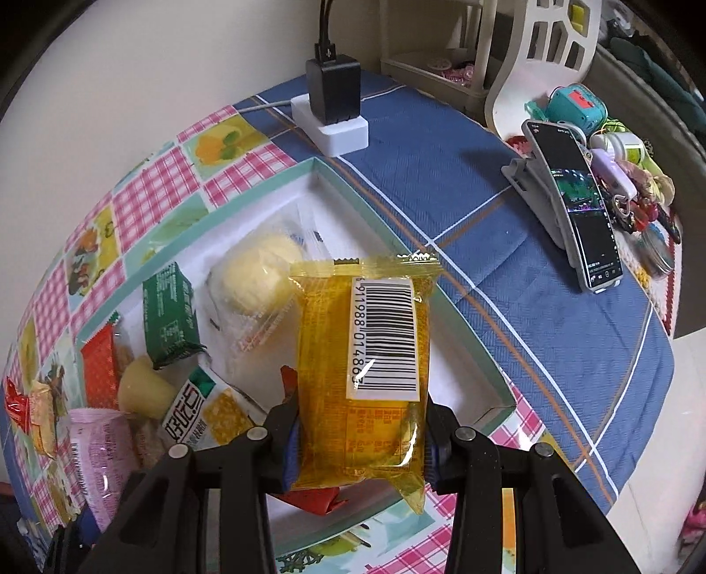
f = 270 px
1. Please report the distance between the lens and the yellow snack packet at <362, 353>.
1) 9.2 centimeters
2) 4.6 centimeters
1
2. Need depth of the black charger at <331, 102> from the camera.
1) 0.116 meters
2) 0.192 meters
2
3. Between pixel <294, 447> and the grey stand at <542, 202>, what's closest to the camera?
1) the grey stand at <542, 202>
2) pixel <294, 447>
2
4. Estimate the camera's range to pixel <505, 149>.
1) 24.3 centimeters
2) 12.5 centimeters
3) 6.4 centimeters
1
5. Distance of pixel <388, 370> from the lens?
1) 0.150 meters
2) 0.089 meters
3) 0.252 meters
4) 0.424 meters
2
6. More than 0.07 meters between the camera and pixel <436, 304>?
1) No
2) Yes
2
